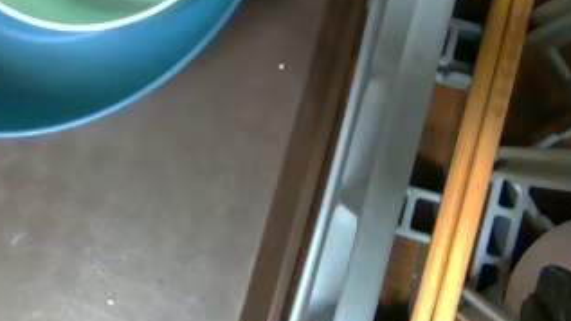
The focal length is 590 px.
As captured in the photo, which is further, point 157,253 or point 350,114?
point 157,253

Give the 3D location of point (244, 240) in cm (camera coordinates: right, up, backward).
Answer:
(-1.8, -3.3, -24.6)

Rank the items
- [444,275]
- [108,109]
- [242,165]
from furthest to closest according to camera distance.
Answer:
1. [242,165]
2. [444,275]
3. [108,109]

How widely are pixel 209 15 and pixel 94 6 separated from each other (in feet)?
0.205

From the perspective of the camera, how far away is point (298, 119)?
244 mm

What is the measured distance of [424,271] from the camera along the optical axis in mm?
227

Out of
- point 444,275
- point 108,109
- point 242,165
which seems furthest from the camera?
point 242,165

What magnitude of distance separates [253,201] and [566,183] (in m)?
0.118

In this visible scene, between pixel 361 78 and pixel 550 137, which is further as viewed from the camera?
pixel 550 137

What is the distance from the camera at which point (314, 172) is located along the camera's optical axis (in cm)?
24.1

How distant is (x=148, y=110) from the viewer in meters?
0.246

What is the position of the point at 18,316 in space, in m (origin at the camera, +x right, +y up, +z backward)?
(-0.114, -0.067, -0.247)

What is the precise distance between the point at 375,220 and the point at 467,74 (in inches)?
4.08

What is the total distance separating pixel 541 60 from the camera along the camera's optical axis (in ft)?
0.771

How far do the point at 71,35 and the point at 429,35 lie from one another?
6.27 inches

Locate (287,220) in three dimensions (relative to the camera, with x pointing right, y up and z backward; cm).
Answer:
(0.0, -2.4, -24.3)

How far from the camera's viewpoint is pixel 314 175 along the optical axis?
24.0 centimetres

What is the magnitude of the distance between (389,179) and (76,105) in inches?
4.85

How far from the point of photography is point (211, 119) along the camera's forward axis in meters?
0.246

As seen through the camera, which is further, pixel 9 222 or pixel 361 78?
pixel 9 222

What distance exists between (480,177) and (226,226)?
0.330 feet

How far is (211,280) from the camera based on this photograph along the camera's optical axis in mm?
246

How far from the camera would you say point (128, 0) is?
23.7 centimetres
